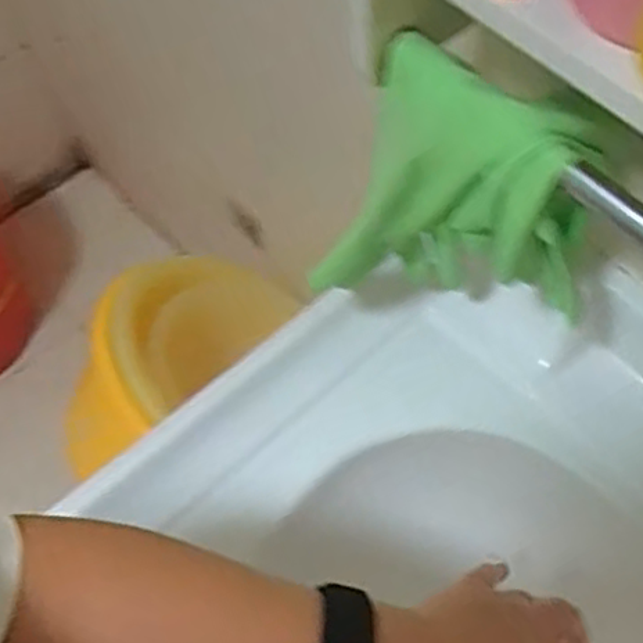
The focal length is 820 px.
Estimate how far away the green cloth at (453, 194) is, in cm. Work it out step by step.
Edges: (308, 277), (576, 316)
Physical size ≈ 16.5 cm
Size in pixels = √((576 - 308)² + (316 - 277)²) = 271 px
Distance from the camera = focal length · physical size / size in pixels = 820 · 16.5 / 271 = 49.9 cm
